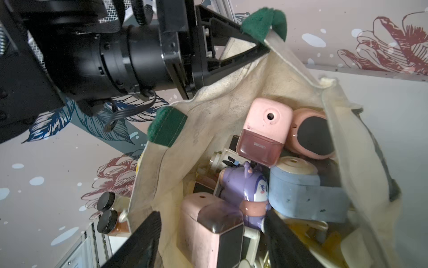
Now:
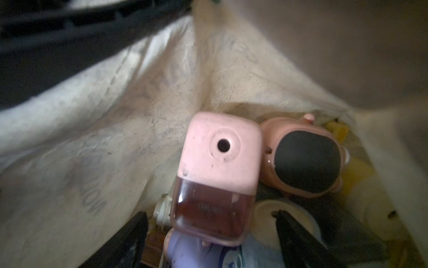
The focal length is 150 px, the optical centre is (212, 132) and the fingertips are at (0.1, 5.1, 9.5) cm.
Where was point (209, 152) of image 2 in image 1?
[262, 118]
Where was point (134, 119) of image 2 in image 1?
[226, 97]
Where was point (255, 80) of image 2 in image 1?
[292, 82]
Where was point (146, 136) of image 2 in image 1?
[225, 107]
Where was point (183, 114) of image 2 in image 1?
[247, 98]
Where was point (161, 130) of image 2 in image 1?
[232, 106]
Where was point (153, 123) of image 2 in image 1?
[231, 101]
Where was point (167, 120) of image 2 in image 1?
[238, 100]
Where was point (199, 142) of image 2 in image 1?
[258, 113]
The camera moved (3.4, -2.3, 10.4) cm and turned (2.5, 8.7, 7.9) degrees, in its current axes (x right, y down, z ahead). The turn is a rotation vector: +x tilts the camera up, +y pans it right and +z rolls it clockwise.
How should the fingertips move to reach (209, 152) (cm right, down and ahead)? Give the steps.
Same point in image 1: (262, 118)
Lens distortion: small, but non-square pixels can throw off triangulation
Depth by eye ≈ 9.2 cm
Right of the camera = (x − centre x) × depth / focal length = (209 − 212) × 9.2 / 150 = -0.2 cm
Down from the camera = (y − centre y) × depth / focal length = (152 − 132) × 9.2 / 150 = 1.2 cm
Offset = (right, down, depth) − fingertips = (-0.2, 1.2, 9.2) − (0.1, 5.1, 9.5) = (-0.3, -3.9, -0.3) cm
Between the fingers? no
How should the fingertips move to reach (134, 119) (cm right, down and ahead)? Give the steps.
Same point in image 1: (226, 97)
Lens distortion: small
With the camera's turn undone = (226, 97) rotated by (-2.5, -8.7, -7.9) degrees = (199, 104)
Parallax in x = 199 − 134 = 65 px
Pixels from centre = 199 − 212 = -13 px
Depth = (focal length × move right − pixels from centre × move ahead) / parallax = (150 × 3.4 − (-13) × 10.4) / 65 = (510 − (-135.2)) / 65 = 645.2 / 65 = 9.9 cm
Right of the camera = (x − centre x) × depth / focal length = (134 − 212) × 9.9 / 150 = -5.1 cm
Down from the camera = (y − centre y) × depth / focal length = (119 − 132) × 9.9 / 150 = -0.9 cm
Offset = (right, down, depth) − fingertips = (-5.1, -0.9, 9.9) − (0.1, 5.1, 9.5) = (-5.2, -6.0, 0.4) cm
Between the fingers? no
